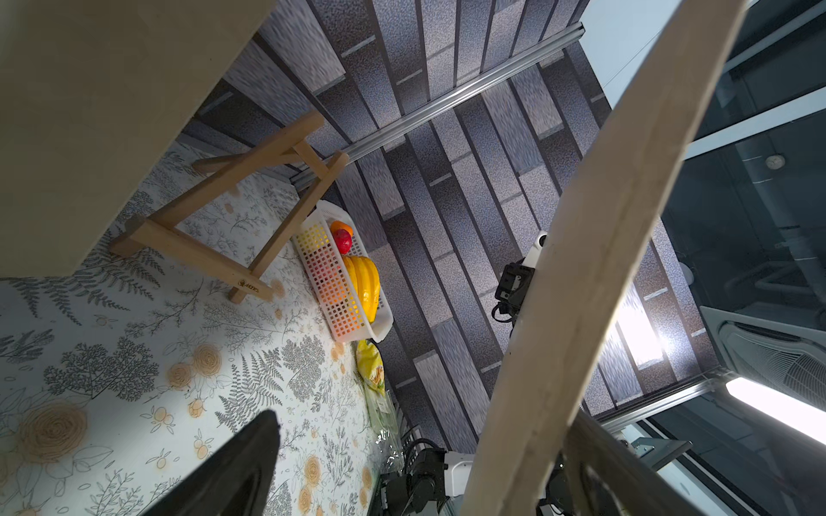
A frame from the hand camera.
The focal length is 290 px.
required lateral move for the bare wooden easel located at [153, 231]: left
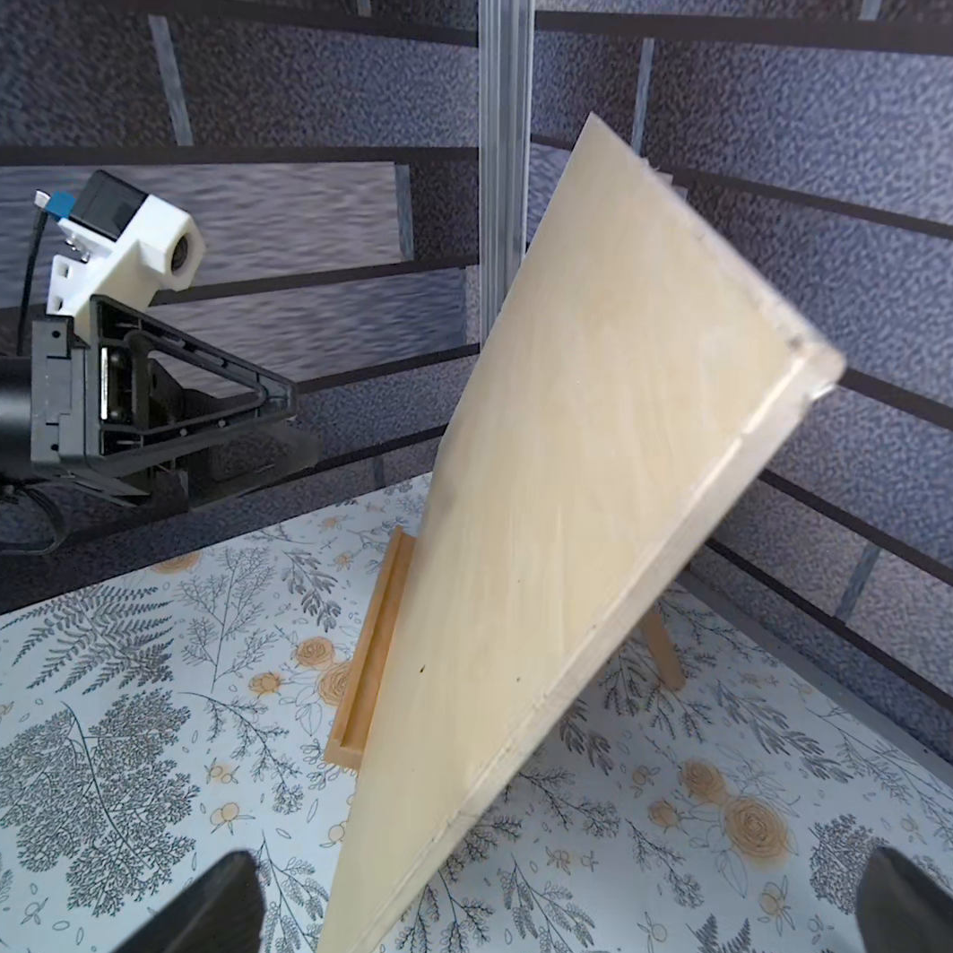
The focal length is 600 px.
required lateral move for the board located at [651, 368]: right
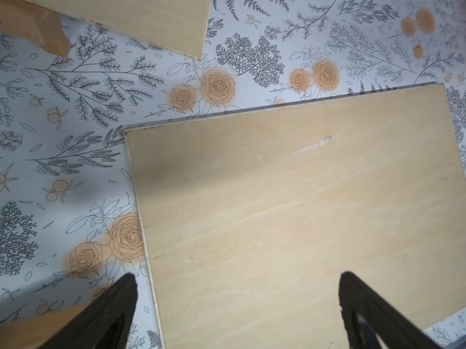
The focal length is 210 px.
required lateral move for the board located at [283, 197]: right
